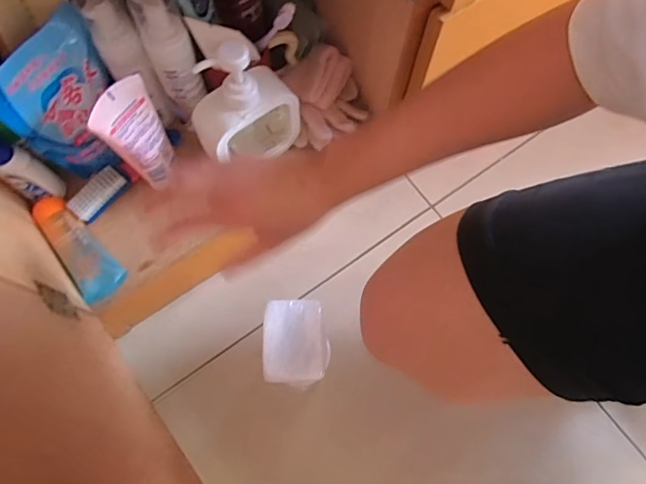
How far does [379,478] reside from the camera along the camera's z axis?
0.634 meters

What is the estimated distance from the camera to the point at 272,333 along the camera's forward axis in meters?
0.447

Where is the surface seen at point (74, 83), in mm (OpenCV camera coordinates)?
(-251, -161, 471)

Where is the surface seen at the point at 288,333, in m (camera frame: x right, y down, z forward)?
(-0.034, 0.089, 0.450)

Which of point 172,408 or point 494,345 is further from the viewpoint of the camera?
point 172,408

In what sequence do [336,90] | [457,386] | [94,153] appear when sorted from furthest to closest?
[336,90] > [94,153] > [457,386]

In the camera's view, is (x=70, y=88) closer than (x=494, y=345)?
No

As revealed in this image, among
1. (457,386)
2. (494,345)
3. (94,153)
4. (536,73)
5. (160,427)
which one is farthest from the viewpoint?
(94,153)

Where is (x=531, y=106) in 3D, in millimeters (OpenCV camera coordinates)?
(158, -102, 346)

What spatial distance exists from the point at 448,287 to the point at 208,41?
0.340m

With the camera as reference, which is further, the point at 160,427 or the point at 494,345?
the point at 160,427

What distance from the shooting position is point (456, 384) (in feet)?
1.391

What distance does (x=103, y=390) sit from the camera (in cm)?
39.8

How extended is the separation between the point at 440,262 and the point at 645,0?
246 mm

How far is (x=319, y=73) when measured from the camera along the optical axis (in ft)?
1.871

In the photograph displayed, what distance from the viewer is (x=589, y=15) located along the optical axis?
28.8 cm

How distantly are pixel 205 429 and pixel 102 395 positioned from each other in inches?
11.27

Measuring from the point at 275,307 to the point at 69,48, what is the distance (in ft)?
1.046

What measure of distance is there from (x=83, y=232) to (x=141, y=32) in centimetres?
23.5

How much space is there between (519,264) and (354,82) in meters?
0.332

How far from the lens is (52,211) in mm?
534

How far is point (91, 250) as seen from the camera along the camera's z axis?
0.538m

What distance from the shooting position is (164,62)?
48.2 centimetres
